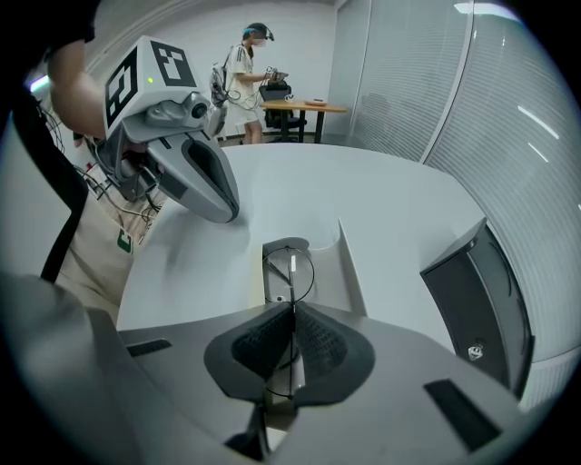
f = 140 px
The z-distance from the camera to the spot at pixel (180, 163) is 9 cm.
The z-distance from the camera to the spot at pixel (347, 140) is 143 cm.
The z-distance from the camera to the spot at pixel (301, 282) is 13 cm.
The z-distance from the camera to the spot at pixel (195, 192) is 10 cm.
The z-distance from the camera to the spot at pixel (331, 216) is 20 cm.
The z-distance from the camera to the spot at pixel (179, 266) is 14 cm.
